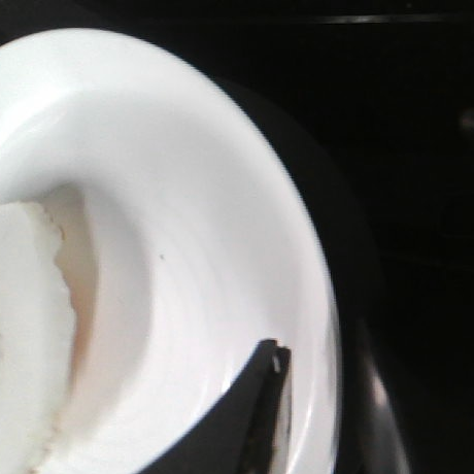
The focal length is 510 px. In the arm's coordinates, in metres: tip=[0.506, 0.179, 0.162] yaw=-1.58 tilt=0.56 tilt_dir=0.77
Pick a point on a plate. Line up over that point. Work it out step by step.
Plate: pixel (192, 260)
Spot straight below the gripper: (347, 361)
Error right in the image ≈ -0.057 m
Error up in the image ≈ 0.026 m
Image right, in the arm's axes = (cos(yaw), sin(yaw)) = (cos(-1.58), sin(-1.58)) = (-0.009, -1.000)
Image up, in the arm's axes = (-sin(yaw), cos(yaw)) = (1.000, -0.009)
Move = error right × image right + error up × image up = -0.057 × (-0.009, -1.000) + 0.026 × (1.000, -0.009) = (0.027, 0.057) m
Target = tip + move = (0.506, 0.179) + (0.027, 0.057) = (0.533, 0.236) m
Distance to move = √(0.027² + 0.057²) = 0.063 m
Lined up to begin with (within 0.02 m)? 0.063 ≥ 0.02, so no
